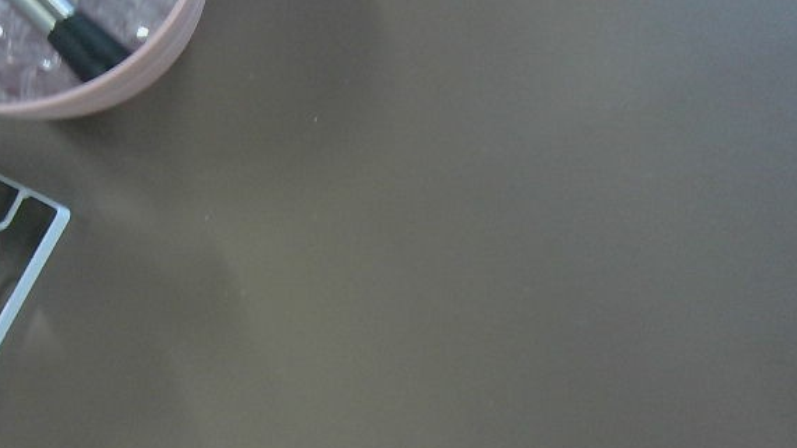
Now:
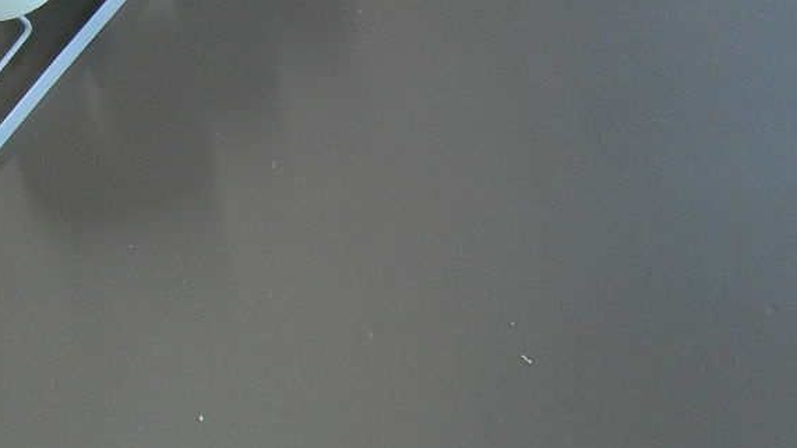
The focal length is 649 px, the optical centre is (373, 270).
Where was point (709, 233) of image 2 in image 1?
[652, 426]
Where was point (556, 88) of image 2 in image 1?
[459, 318]
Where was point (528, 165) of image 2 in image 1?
[451, 404]
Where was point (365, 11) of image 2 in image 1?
[247, 290]
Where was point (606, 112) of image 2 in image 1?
[515, 329]
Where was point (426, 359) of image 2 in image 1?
out of view
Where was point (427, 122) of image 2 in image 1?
[338, 386]
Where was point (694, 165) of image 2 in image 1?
[618, 360]
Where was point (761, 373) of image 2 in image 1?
out of view
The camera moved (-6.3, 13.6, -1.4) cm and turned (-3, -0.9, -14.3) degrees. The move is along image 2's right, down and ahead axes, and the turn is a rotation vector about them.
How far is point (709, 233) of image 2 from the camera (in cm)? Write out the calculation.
Match in image 1: (652, 426)
Lens distortion: small
Without the rotation = (652, 426) rotated by (3, 0.9, 14.3) degrees = (617, 456)
Parallax in y = 456 - 233 = 223 px
Pixels from centre = 456 - 270 = 186 px
Depth = (focal length * move down - pixels from centre * move ahead) / parallax = (649 * 13.6 - 186 * (-1.4)) / 223 = (8826.4 - (-260.4)) / 223 = 9086.8 / 223 = 40.7 cm
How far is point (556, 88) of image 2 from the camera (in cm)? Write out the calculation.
Match in image 1: (459, 318)
Lens distortion: small
Without the rotation = (459, 318) rotated by (3, 0.9, 14.3) degrees = (459, 305)
Parallax in y = 305 - 88 = 217 px
Pixels from centre = 305 - 270 = 35 px
Depth = (focal length * move down - pixels from centre * move ahead) / parallax = (649 * 13.6 - 35 * (-1.4)) / 217 = (8826.4 - (-49)) / 217 = 8875.4 / 217 = 40.9 cm
